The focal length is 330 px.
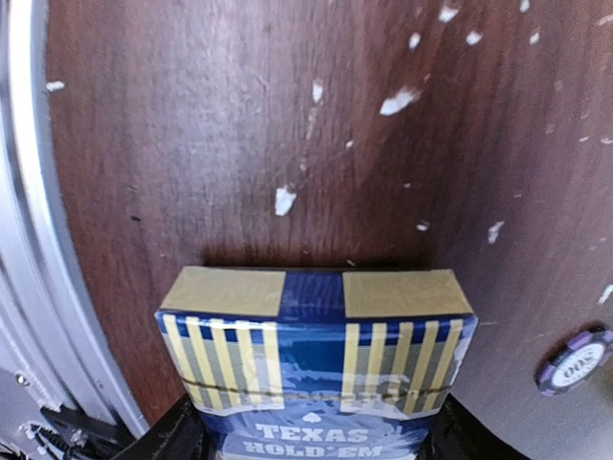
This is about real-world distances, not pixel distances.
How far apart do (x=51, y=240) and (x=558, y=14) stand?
0.154m

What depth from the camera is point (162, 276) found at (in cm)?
8.5

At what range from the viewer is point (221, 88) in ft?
0.204

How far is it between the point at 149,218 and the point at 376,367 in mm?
65

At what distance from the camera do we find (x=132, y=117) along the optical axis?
0.065m

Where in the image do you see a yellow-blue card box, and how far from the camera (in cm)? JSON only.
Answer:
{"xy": [316, 356], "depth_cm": 5.9}

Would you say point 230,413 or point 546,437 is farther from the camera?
point 546,437

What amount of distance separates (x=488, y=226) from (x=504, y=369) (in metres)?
0.064

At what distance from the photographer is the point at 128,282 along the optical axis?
0.285 ft

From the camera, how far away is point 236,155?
6.9 cm

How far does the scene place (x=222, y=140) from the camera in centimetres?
6.7

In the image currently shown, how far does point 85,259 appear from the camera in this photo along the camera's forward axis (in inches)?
3.33

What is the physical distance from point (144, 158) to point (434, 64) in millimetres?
68

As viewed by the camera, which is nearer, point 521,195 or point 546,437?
point 521,195

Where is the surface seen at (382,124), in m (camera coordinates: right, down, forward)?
(0.015, -0.021, 0.064)

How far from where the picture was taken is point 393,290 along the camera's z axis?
0.215 ft

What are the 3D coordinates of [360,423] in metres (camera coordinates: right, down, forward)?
(0.012, 0.047, 0.068)
